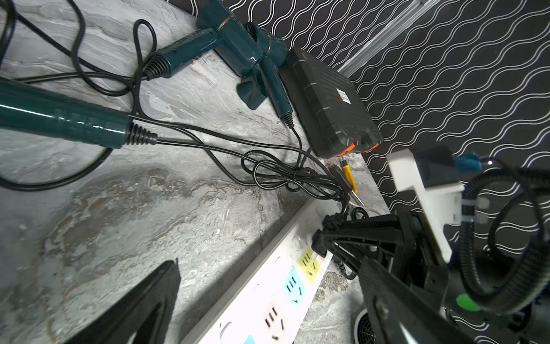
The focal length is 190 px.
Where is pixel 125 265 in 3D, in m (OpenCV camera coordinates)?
(-0.122, 0.081, 0.162)

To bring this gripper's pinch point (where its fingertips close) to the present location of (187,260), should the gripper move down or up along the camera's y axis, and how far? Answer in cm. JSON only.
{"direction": "down", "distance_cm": 4.1}

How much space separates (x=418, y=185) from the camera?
16.2 cm

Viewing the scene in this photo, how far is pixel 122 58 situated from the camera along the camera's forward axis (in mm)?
241

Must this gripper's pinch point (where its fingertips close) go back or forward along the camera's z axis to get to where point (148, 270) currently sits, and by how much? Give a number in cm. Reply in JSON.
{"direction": "forward", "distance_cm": 7.4}

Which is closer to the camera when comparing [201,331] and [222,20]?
[201,331]

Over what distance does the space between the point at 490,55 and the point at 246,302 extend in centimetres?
78.4

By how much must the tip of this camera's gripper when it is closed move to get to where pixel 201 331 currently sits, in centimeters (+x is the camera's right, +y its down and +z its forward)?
(-5.6, 7.7, 5.9)

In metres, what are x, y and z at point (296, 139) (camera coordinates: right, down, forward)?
(0.058, -0.050, 0.436)

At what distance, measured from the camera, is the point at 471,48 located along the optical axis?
52.8 cm

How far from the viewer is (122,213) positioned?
6.88 inches

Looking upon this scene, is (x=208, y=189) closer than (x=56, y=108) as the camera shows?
No

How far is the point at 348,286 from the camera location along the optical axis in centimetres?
33.5

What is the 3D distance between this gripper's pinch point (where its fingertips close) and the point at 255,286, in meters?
0.120

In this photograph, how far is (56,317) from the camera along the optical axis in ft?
0.422

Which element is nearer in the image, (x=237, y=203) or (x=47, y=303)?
(x=47, y=303)

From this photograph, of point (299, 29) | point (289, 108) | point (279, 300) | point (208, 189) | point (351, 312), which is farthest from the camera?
point (299, 29)

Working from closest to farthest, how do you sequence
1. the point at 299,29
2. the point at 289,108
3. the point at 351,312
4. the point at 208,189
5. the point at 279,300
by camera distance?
the point at 279,300
the point at 208,189
the point at 351,312
the point at 289,108
the point at 299,29

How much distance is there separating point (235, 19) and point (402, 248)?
39.9cm

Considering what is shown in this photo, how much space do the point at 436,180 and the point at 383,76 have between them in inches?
26.23

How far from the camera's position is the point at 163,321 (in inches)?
3.30

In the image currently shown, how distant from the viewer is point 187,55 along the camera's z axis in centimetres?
27.9

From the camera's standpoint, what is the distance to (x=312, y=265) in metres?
0.259

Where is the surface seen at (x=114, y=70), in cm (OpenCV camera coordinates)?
(-18.5, -10.2, 22.7)

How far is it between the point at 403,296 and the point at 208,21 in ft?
1.352

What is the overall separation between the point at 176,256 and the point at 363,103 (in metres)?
0.721

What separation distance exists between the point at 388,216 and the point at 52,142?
33.8cm
